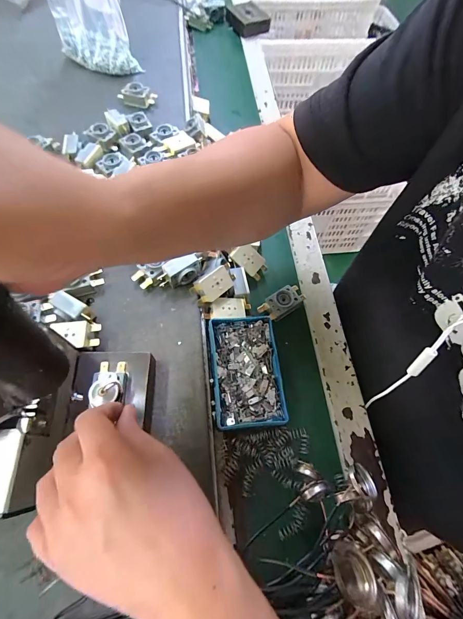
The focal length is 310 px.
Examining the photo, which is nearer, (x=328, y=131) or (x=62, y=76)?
(x=328, y=131)

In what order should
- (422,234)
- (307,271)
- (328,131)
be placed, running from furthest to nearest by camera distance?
(307,271)
(422,234)
(328,131)

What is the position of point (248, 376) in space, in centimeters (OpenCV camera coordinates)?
(1.8, 7.3, 33.4)

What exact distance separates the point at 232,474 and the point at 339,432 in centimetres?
11.8

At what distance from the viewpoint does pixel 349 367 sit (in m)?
0.35

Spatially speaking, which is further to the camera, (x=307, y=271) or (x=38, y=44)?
(x=38, y=44)

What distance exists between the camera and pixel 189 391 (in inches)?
11.94

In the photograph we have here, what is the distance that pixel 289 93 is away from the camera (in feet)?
3.37

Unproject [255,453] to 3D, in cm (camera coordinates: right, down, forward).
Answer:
(2.3, 14.2, 30.2)

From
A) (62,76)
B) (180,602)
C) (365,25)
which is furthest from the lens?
(365,25)

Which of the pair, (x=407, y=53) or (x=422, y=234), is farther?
(x=422, y=234)

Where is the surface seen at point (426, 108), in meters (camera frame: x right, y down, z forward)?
(0.124, -0.127, 0.198)

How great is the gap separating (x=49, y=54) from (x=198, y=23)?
12.46 inches

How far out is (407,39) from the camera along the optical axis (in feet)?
0.64

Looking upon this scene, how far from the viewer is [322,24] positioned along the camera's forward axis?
3.570ft

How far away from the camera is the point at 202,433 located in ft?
0.94

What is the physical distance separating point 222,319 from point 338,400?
0.15 metres

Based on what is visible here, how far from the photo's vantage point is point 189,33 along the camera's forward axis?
63.0cm

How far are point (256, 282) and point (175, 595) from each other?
0.997ft

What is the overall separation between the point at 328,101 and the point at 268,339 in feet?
0.72

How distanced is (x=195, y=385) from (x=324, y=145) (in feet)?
0.79

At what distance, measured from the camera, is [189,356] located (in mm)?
317

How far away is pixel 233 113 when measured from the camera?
21.18 inches
